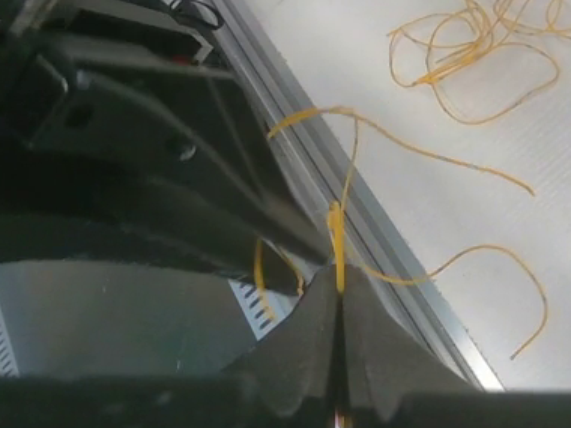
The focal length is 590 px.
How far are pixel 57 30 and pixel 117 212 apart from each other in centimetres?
5.5

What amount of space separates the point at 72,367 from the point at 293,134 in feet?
1.224

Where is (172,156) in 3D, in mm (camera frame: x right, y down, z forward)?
(-33, -17, 179)

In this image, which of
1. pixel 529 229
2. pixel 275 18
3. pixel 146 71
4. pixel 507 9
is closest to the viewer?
pixel 146 71

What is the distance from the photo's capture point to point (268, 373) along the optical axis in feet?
0.270

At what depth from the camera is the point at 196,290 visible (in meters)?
0.586

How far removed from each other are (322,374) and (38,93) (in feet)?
0.341

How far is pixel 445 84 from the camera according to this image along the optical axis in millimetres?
459

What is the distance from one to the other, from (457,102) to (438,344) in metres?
0.188

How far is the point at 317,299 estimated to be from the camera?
119 mm

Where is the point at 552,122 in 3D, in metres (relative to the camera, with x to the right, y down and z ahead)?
(0.192, -0.066, 0.405)

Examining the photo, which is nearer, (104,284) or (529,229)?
(529,229)

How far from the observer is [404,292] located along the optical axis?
0.457 m

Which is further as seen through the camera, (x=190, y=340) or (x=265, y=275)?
(x=190, y=340)

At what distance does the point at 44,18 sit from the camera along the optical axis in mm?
150

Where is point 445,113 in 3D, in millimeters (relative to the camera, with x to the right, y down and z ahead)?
(127, -80, 456)

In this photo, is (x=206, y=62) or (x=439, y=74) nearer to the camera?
(x=206, y=62)

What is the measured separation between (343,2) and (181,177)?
0.399m

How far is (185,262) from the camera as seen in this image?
204mm

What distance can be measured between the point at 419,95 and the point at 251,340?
0.262m

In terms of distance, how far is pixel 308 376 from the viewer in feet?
0.266

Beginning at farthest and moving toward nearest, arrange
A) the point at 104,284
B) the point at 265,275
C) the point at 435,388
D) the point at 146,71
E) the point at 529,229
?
the point at 104,284, the point at 529,229, the point at 265,275, the point at 146,71, the point at 435,388

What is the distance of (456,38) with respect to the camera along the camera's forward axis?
45.9 cm
